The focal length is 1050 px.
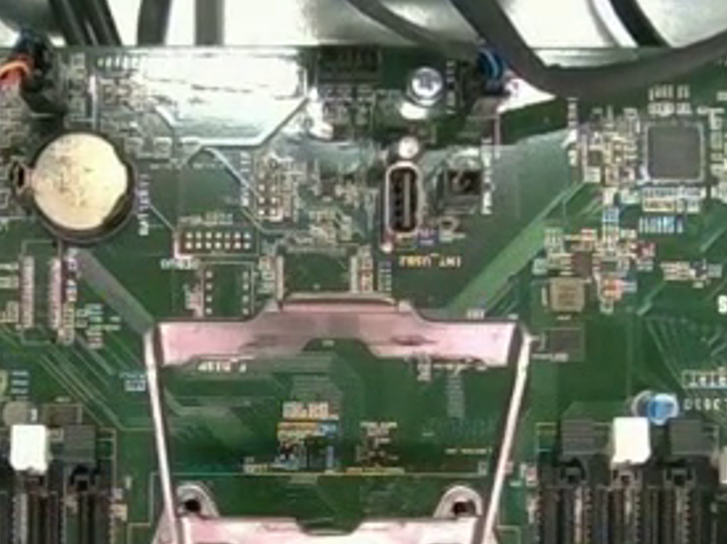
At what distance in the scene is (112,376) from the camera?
216mm

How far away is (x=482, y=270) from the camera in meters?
0.225

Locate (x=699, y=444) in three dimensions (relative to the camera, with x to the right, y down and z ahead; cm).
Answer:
(6.4, 3.3, 20.3)

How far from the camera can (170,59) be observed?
0.747 feet

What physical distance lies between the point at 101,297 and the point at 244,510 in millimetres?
54

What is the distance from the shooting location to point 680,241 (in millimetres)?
229

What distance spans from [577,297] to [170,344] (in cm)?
9.4

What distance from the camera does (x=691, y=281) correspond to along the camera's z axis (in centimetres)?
22.7

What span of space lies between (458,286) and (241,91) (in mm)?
62

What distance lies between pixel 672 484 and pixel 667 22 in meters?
0.106

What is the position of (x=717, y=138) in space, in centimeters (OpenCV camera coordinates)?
(7.4, -2.7, 23.3)

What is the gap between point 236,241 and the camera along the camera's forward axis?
0.222 m

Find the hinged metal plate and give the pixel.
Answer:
(339, 334)

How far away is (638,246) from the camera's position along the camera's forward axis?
22.8 centimetres

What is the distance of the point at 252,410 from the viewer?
21.7 cm
